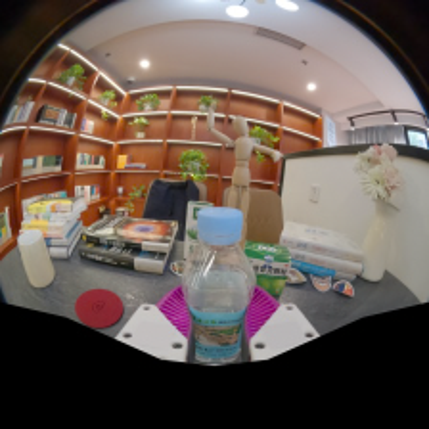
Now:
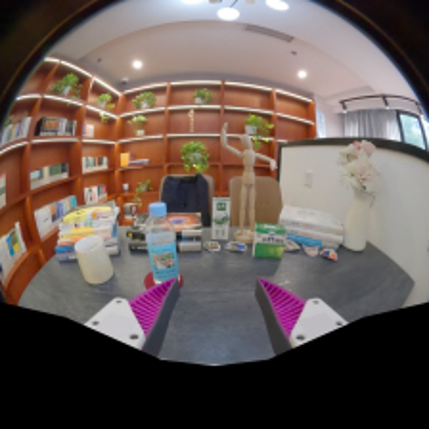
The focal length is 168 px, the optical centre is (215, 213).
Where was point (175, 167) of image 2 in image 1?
[172, 176]
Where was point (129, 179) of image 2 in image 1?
[124, 182]
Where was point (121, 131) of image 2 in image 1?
[122, 131]
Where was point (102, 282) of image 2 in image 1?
[40, 287]
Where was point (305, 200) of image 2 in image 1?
[309, 218]
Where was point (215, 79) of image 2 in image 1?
[222, 87]
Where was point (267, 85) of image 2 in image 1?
[274, 96]
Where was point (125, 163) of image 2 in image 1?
[122, 166]
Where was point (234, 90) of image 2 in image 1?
[241, 100]
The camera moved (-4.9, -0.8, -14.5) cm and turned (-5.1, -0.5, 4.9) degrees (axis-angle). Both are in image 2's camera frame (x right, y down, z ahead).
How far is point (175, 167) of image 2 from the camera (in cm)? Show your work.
Same point in image 1: (172, 176)
Lens distortion: small
Corrected for the turn = (172, 176) rotated by (5.1, 0.5, -4.9) degrees = (169, 164)
Parallax in x = 169 − 175 = -6 px, too small to triangulate
Depth by eye ≈ 235.1 cm
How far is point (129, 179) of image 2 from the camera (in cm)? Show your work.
Same point in image 1: (124, 182)
Lens distortion: too large to triangulate
Depth by eye ≈ 238.2 cm
